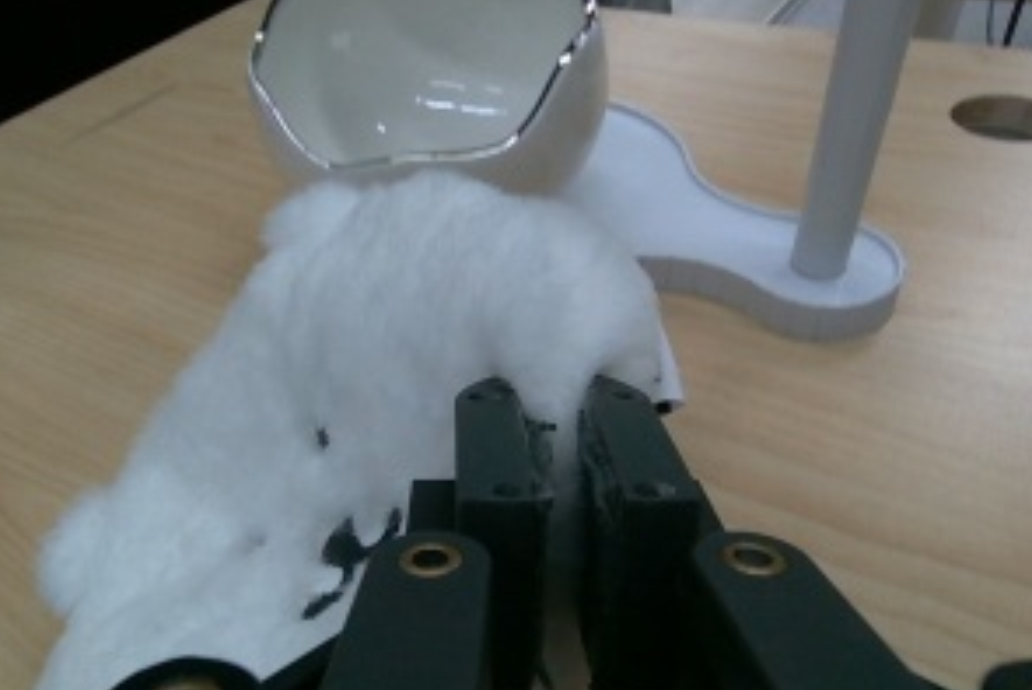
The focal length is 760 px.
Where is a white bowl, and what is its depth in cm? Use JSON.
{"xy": [418, 75], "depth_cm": 33.6}
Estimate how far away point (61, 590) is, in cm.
19.9
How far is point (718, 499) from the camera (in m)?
0.229
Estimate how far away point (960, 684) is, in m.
0.183
